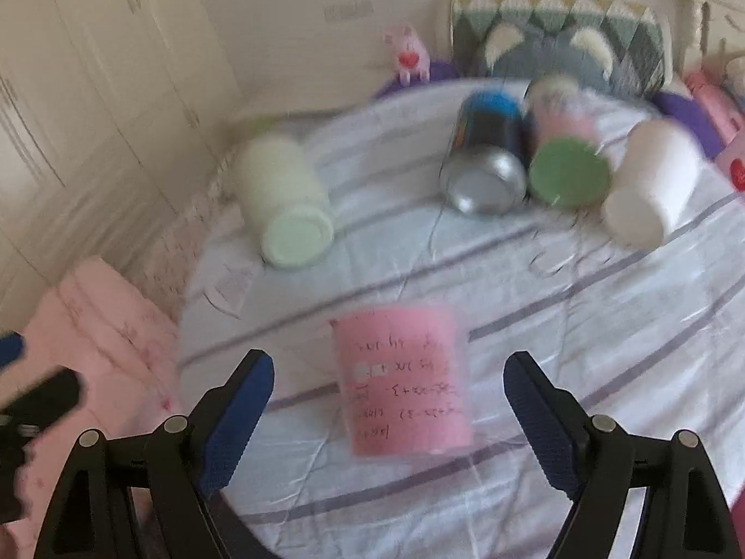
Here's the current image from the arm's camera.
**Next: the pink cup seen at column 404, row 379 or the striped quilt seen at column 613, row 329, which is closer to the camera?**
The pink cup

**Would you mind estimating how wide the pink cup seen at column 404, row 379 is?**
2.1 inches

